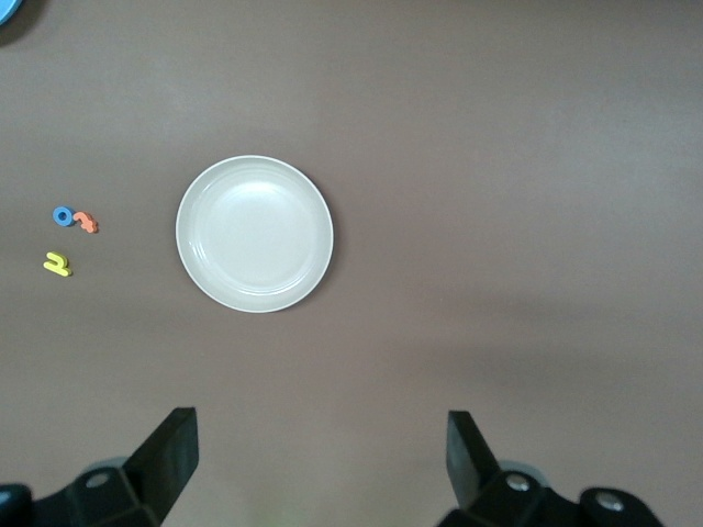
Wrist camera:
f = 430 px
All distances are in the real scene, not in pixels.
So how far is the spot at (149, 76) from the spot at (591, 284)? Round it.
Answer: 63 cm
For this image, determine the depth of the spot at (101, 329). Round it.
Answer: 59 cm
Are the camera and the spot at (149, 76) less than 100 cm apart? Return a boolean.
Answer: true
